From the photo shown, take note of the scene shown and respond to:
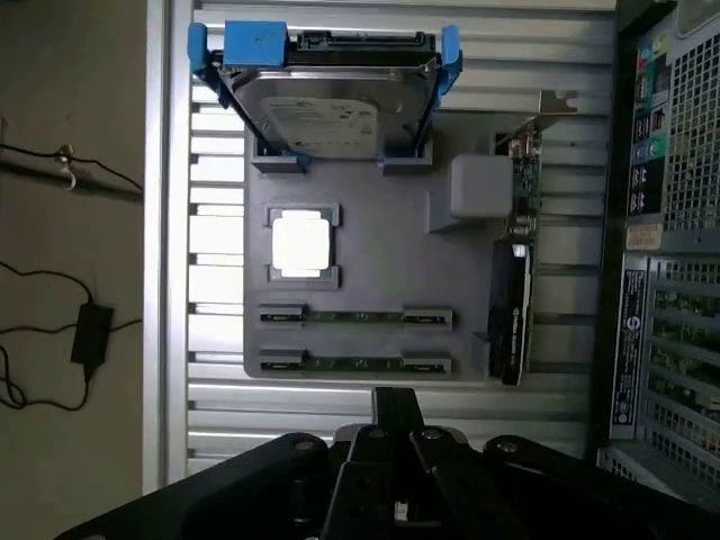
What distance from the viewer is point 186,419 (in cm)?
36.0

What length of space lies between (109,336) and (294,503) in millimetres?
1303

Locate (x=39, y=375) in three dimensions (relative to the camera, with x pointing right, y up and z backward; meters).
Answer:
(-0.891, -0.279, -1.222)

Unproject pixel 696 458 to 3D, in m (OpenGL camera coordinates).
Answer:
(0.212, -0.115, -0.275)

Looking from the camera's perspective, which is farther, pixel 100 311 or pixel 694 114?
pixel 100 311

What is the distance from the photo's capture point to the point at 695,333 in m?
0.277

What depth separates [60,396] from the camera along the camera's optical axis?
1.224 meters

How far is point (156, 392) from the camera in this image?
1.167ft

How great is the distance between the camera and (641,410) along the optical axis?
328 mm

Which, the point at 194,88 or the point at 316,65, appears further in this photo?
the point at 194,88

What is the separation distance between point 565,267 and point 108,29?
1363mm

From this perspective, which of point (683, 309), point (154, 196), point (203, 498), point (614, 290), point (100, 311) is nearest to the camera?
point (203, 498)

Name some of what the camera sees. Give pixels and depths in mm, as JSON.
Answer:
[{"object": "ram", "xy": [354, 365], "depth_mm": 346}, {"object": "slatted metal table", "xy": [269, 401], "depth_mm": 357}, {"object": "square silver processor", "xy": [300, 242], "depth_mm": 329}, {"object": "grey plastic holder tray", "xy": [383, 258], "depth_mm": 342}]

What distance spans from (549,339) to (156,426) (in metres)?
0.324

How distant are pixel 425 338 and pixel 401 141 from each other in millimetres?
149

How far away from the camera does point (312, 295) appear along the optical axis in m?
0.344

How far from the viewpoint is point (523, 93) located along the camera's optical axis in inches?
13.51

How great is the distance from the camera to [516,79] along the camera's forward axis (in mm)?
343
